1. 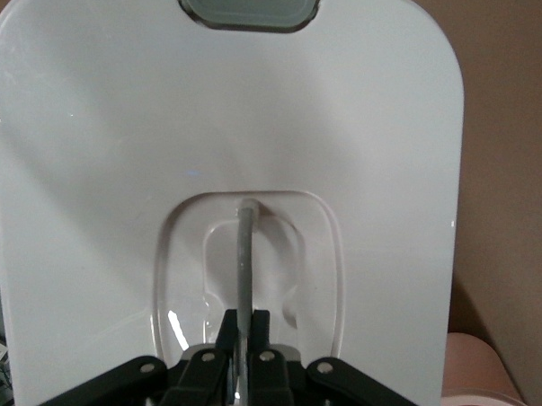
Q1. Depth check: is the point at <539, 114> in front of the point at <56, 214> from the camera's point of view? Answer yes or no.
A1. no

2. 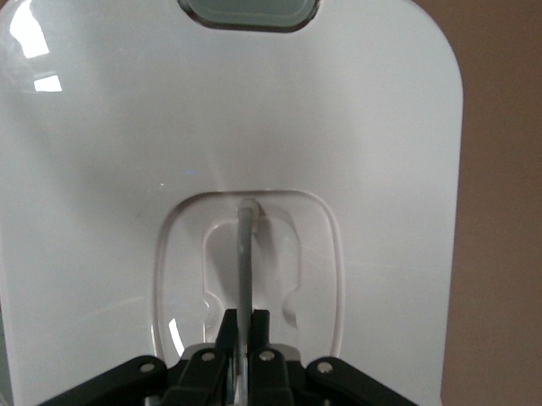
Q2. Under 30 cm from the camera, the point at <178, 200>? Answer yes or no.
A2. yes

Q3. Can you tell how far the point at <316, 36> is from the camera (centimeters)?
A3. 16.2

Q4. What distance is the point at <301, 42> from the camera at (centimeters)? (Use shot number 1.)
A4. 16.3

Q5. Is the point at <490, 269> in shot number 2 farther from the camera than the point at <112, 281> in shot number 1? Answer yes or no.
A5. yes

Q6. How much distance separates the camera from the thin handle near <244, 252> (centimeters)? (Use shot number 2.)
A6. 16.1

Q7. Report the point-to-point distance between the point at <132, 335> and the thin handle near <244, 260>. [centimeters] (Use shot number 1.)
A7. 7.2

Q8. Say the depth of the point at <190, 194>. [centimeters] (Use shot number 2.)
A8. 16.6

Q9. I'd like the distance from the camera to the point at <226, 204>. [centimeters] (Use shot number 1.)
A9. 17.2

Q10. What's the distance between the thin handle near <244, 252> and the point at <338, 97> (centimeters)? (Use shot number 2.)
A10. 8.7

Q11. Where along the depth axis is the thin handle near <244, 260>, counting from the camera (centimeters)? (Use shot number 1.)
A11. 15.9

